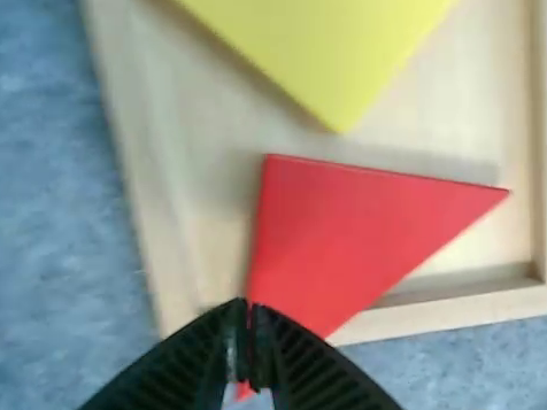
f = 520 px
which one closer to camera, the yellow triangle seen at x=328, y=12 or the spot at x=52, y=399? the yellow triangle seen at x=328, y=12
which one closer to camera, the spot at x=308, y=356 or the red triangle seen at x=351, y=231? the spot at x=308, y=356
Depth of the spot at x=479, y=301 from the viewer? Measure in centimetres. 15cm
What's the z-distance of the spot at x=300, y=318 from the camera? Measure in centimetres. 15cm
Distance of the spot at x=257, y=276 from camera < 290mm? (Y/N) Y
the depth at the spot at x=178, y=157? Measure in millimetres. 142mm
